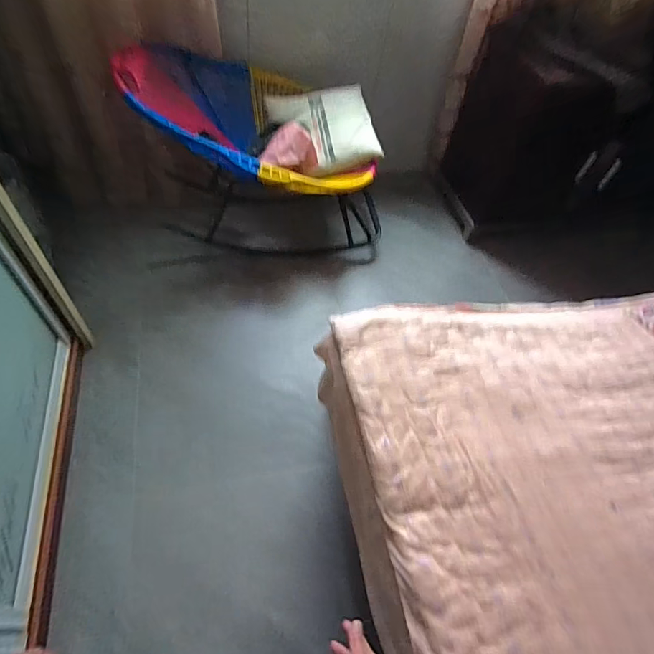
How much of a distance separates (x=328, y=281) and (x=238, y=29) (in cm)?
107.5

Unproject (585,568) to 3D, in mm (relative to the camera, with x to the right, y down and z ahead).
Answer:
(492, 459, 781)

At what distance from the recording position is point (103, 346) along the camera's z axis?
1506 mm

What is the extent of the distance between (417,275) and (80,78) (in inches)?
63.28

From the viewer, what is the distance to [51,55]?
4.804ft

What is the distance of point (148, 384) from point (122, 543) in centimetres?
51.0

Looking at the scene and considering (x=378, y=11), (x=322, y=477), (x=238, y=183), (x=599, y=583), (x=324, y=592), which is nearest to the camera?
(x=599, y=583)

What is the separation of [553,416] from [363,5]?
6.671 ft

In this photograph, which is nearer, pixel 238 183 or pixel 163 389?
pixel 163 389

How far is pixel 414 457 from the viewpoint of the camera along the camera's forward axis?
86.1 cm

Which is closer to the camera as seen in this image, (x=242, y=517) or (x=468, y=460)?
(x=468, y=460)

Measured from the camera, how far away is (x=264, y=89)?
1754 mm

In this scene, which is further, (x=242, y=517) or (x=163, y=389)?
(x=163, y=389)

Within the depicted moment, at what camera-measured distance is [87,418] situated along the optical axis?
1.38 m

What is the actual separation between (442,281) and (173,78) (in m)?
1.44

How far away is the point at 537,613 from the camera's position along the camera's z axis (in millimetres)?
731

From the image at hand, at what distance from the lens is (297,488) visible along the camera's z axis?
1362mm

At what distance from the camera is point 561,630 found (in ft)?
2.37

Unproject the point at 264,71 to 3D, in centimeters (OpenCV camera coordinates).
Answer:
(-26.1, -107.7, 173.0)

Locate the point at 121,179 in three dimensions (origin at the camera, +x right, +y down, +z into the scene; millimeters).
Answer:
(-917, -658, 1832)

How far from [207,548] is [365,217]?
155.3 centimetres

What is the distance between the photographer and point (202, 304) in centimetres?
165.5

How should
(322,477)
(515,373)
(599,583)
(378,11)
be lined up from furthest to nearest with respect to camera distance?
1. (378,11)
2. (322,477)
3. (515,373)
4. (599,583)
